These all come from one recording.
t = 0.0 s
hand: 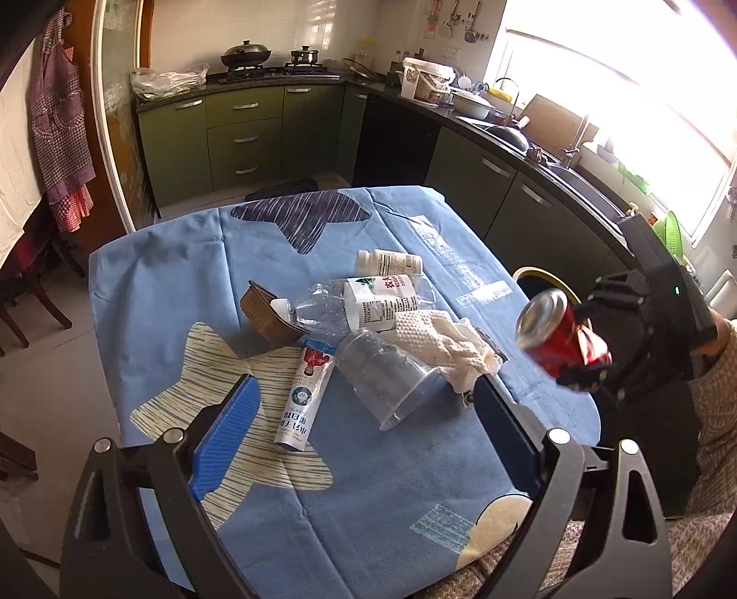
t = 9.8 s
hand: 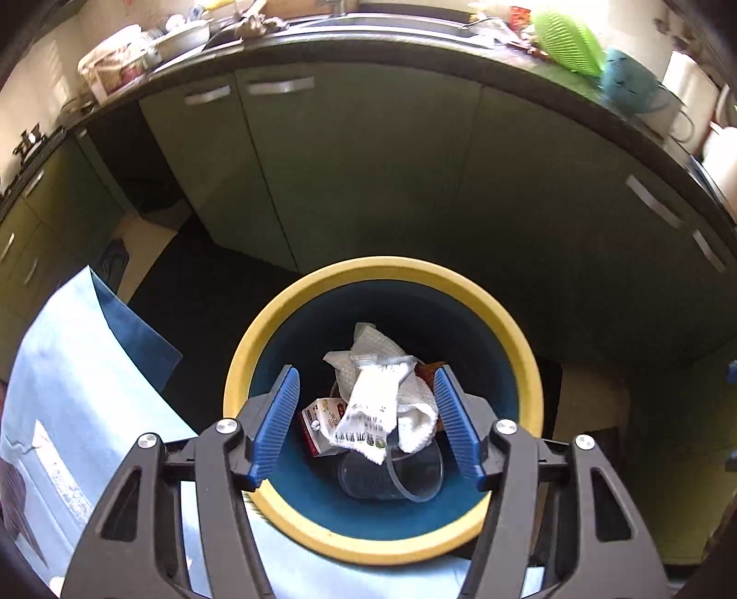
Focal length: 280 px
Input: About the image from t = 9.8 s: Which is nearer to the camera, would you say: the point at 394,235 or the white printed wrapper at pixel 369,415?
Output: the white printed wrapper at pixel 369,415
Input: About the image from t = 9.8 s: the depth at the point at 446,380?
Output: approx. 10.5 cm
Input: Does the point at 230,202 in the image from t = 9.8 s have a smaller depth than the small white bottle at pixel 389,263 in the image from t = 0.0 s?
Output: no
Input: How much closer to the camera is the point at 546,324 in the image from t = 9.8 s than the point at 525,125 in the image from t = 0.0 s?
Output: 44.4 cm
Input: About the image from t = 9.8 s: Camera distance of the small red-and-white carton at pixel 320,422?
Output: approx. 24.7 cm
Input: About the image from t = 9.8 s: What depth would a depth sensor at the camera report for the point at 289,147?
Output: approx. 46.4 cm
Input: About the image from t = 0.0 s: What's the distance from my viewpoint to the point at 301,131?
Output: approx. 156.1 cm
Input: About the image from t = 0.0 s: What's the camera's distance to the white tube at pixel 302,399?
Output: approx. 24.4 cm
